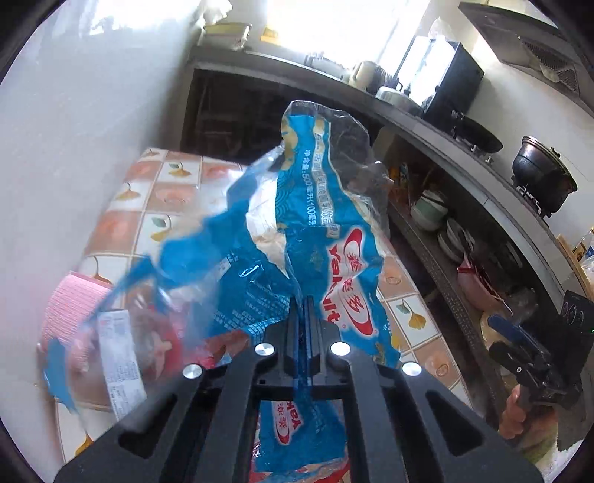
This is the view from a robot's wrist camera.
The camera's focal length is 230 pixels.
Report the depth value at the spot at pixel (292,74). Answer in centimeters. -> 83.1 centimeters
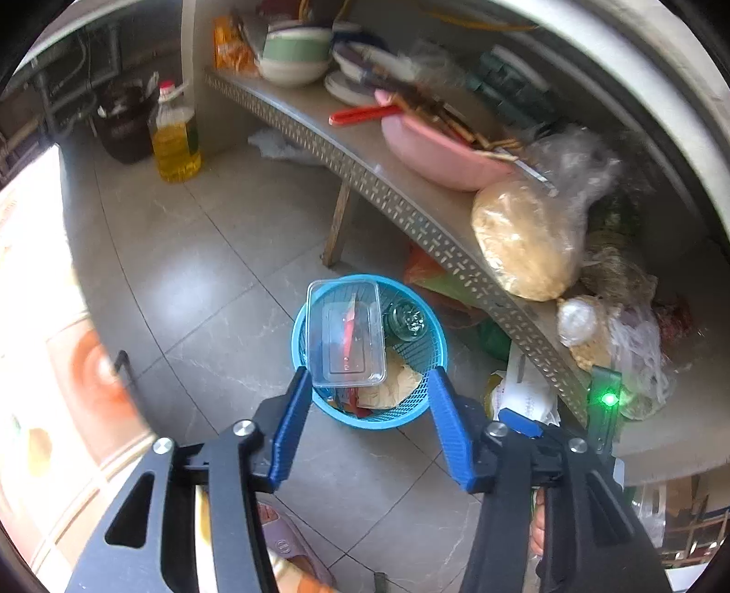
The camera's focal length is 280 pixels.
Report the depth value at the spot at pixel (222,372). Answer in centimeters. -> 54.3 centimeters
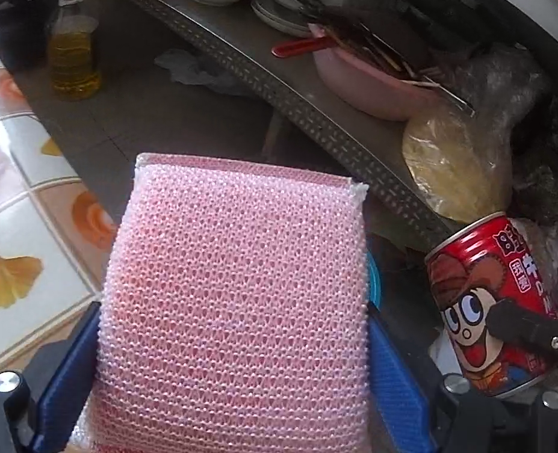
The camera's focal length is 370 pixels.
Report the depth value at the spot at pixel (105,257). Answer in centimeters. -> 21.9 centimeters
